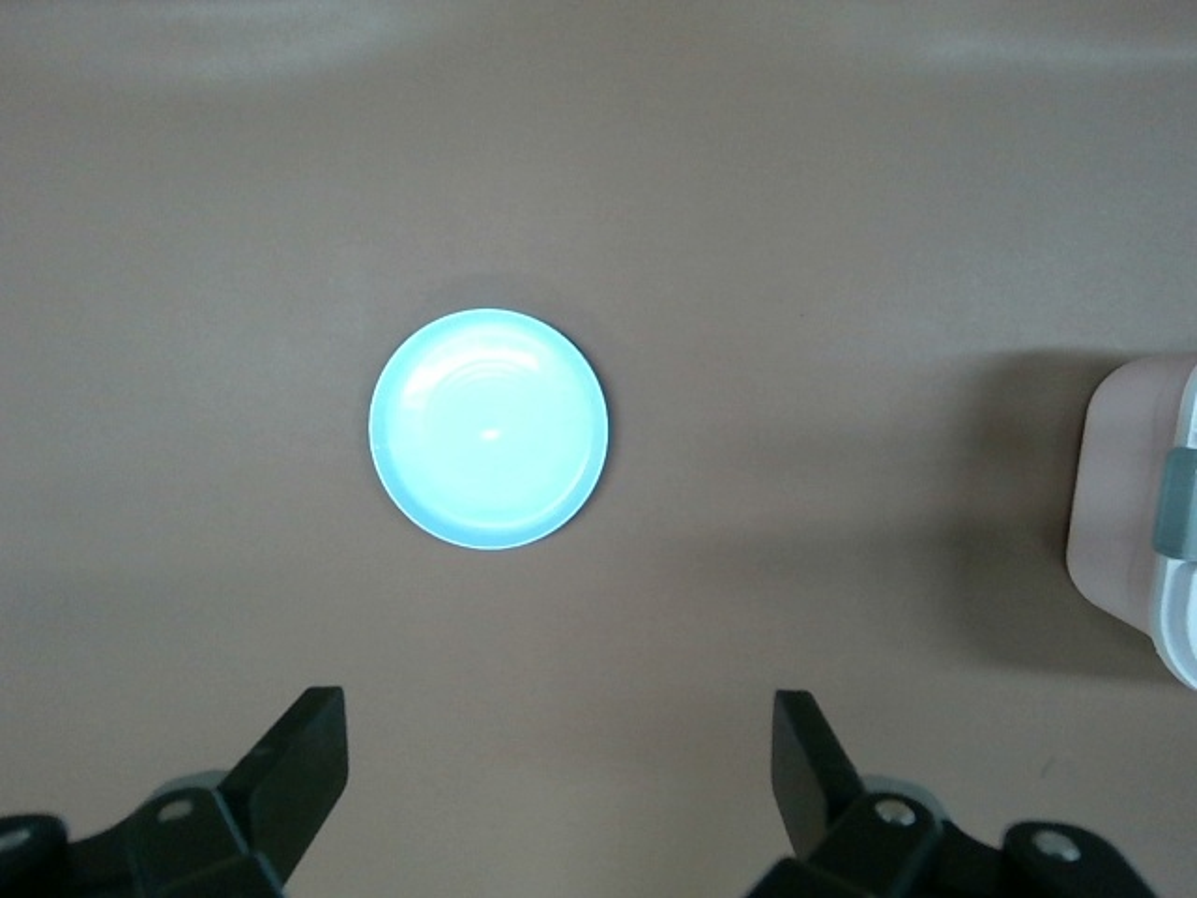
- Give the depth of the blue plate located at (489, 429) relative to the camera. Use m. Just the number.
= 0.570
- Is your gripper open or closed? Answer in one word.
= Open
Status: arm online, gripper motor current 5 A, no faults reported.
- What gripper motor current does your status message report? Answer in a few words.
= 5 A
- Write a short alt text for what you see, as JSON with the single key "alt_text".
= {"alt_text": "A round light blue plate on a plain greyish-brown surface, with a pale container at the right edge and two black gripper fingers at the bottom."}
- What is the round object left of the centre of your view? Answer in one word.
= Plate
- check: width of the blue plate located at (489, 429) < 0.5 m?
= yes
